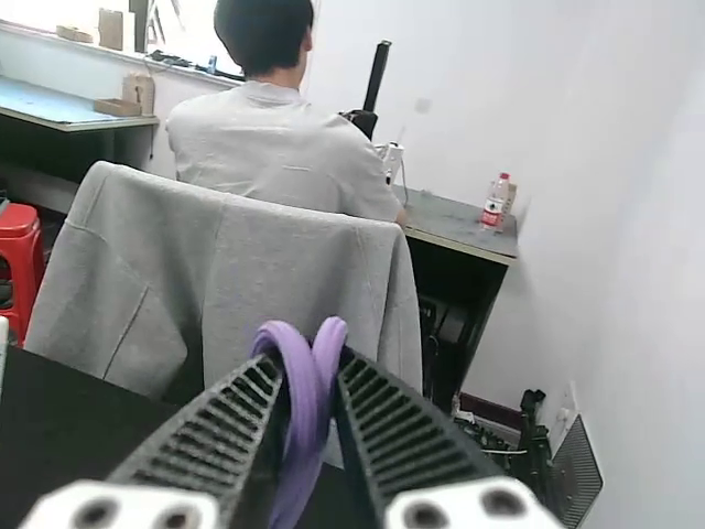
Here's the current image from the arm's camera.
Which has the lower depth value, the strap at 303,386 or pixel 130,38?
The strap at 303,386.
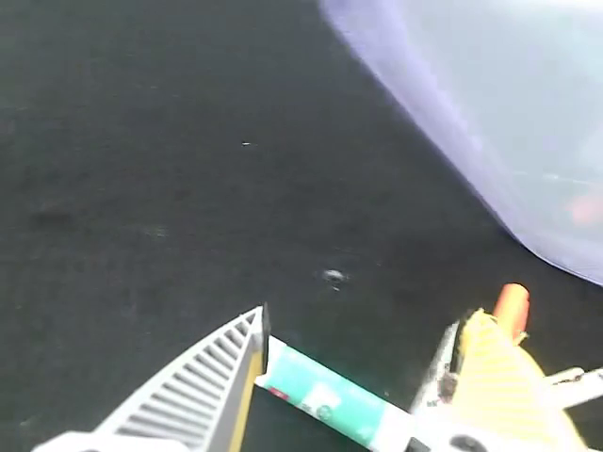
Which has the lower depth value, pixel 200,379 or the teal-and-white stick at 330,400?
Pixel 200,379.
